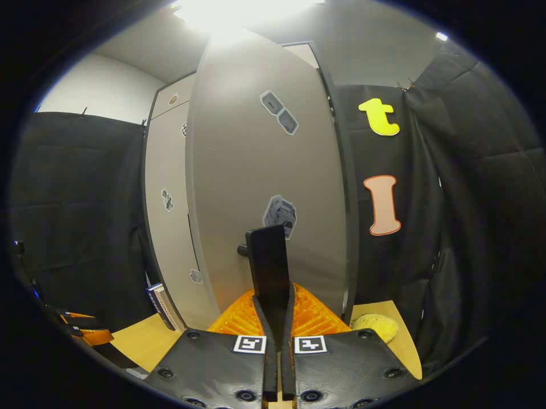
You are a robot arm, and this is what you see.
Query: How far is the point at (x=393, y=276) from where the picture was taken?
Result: 724 millimeters.
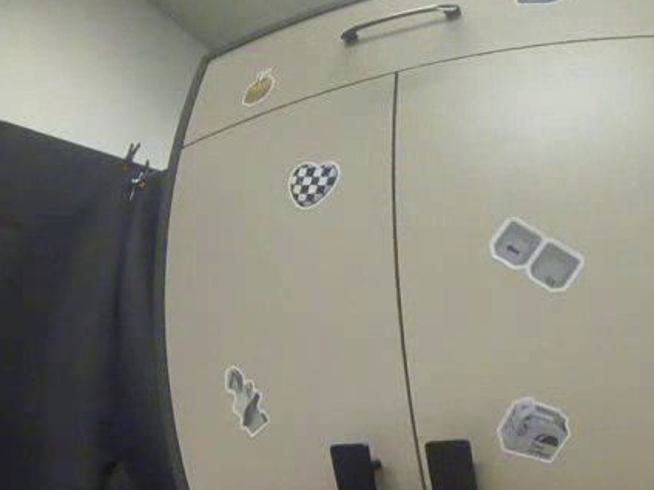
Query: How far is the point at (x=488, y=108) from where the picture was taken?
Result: 354 millimeters.
